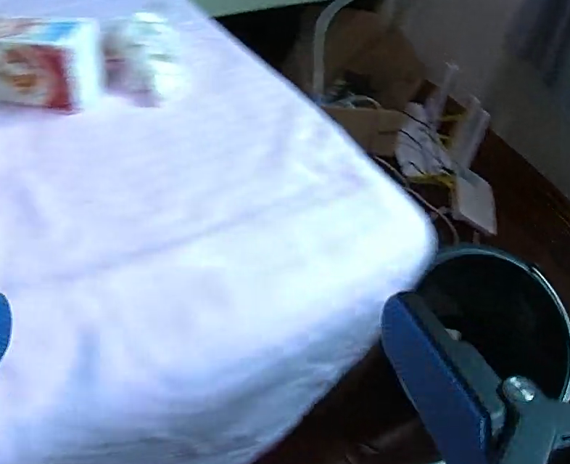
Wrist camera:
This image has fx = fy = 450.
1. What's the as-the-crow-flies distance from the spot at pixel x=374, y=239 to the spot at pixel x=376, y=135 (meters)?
0.727 m
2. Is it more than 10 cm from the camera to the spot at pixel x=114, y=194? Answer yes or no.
yes
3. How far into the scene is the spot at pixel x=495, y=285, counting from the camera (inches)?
20.3 in
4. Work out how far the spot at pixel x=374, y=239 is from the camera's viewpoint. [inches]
8.2 in
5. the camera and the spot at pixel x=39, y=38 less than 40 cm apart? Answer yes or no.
yes
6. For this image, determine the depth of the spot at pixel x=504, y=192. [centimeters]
93.2 cm
